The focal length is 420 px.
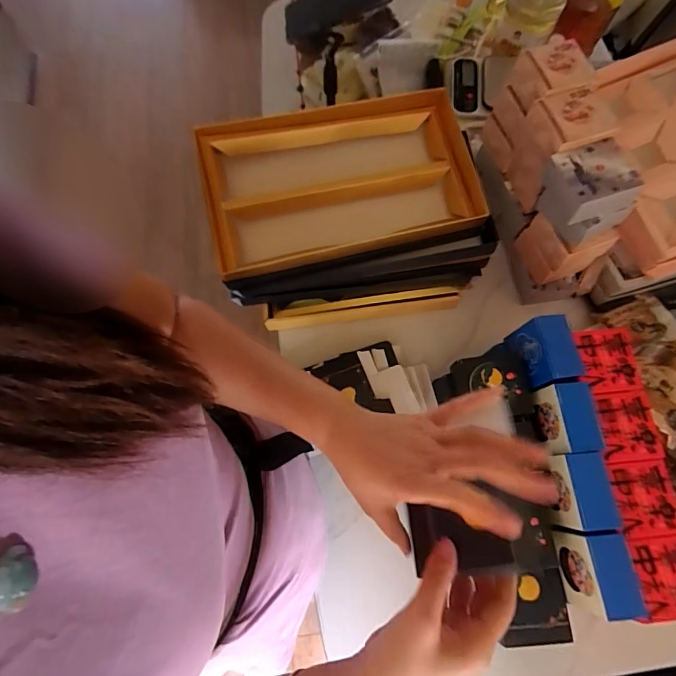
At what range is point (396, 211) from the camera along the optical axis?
26.68 inches

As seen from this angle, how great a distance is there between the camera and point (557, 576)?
1.808 ft

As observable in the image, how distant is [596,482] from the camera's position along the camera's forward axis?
52.4 centimetres

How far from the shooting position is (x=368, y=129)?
66.0 cm

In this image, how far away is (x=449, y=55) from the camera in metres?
0.854

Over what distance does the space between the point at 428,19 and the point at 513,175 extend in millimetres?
420

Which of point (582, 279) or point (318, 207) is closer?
point (318, 207)

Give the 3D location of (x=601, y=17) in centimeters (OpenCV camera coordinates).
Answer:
(49.3, -59.9, 79.3)

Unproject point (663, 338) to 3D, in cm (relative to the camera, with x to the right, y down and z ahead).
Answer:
(52.0, 0.1, 67.7)

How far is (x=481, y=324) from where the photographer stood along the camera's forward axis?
76.7 cm

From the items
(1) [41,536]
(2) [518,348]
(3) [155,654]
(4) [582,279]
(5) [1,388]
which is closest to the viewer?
(5) [1,388]

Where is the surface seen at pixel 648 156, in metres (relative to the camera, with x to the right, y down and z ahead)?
(0.489, -0.285, 0.668)

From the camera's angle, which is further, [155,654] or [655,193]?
[655,193]

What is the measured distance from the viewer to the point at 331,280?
65.7cm

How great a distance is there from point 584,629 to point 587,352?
0.397 m

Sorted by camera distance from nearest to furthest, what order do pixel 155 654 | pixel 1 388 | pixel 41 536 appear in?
pixel 1 388 < pixel 41 536 < pixel 155 654

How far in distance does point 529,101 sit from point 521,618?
692 millimetres

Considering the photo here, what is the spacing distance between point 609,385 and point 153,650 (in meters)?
0.570

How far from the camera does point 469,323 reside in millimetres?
774

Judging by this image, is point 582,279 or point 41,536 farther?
point 582,279

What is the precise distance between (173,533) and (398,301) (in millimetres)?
522

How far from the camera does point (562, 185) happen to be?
561mm

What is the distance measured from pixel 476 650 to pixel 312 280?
482mm
